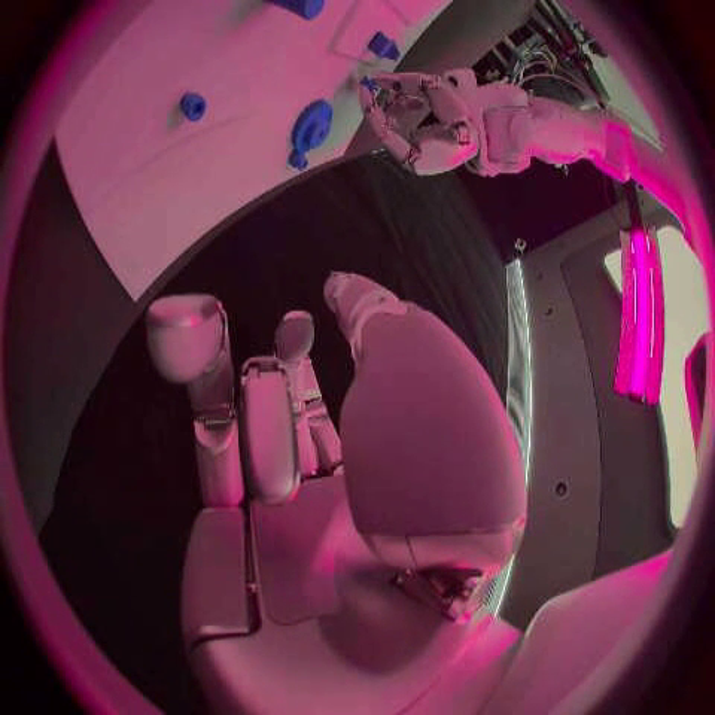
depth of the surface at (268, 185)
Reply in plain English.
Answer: 218 millimetres or so.
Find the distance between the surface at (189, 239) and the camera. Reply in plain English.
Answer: Depth: 158 millimetres.
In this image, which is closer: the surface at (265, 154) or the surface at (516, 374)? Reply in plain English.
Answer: The surface at (265, 154), I think.
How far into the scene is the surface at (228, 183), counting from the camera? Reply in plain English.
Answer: Estimated at 153 millimetres.
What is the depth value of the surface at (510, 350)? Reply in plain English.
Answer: 1917 millimetres, roughly.
